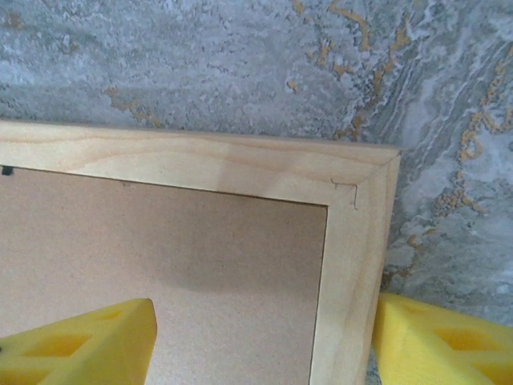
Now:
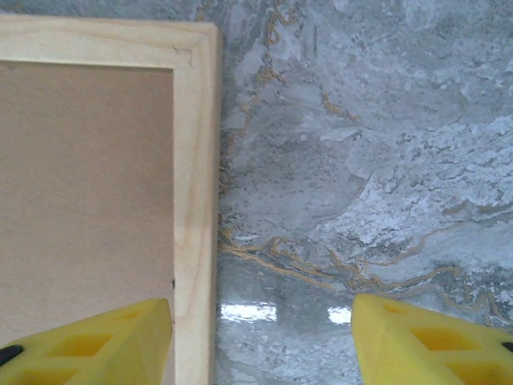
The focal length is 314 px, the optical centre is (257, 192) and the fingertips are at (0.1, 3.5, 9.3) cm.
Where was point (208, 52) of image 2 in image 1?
[382, 190]
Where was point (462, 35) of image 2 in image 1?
out of view
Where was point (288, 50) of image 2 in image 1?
[495, 169]
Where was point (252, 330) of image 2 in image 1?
out of view
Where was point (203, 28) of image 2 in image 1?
[379, 158]
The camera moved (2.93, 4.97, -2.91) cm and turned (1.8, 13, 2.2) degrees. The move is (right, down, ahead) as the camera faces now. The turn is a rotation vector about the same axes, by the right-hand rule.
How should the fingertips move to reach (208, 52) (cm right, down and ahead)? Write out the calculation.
Match in image 1: (382, 190)
Lens distortion: small
With the camera's turn undone = (382, 190) rotated by (-1.8, -13, -2.2) degrees = (305, 197)
Disparity in y = 197 - 52 = 145 px
Pixels from centre = 197 - 192 = 5 px
Depth = (focal length * move down - pixels from centre * move ahead) / disparity = (314 * 4.97 - 5 * (-2.91)) / 145 = (1560.58 - (-14.55)) / 145 = 1575.13 / 145 = 10.9 cm
Right of the camera = (x - centre x) * depth / focal length = (208 - 257) * 10.9 / 314 = -1.7 cm
Down from the camera = (y - centre y) * depth / focal length = (52 - 192) * 10.9 / 314 = -4.9 cm
From the fingertips = (right, down, depth) - fingertips = (-1.7, -4.9, 10.9) - (0.1, 3.5, 9.3) = (-1.8, -8.4, 1.6) cm
Would closing now pinch that exact spot? no
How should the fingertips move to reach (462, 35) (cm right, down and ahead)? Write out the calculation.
Match in image 1: out of view, so can't triangulate
Depth: about 11.6 cm
Right of the camera: about 7.7 cm
Down from the camera: about -5.9 cm
From the fingertips = (right, down, depth) - fingertips = (7.7, -5.9, 11.6) - (0.1, 3.5, 9.3) = (7.6, -9.4, 2.3) cm
Would closing now pinch that exact spot? no
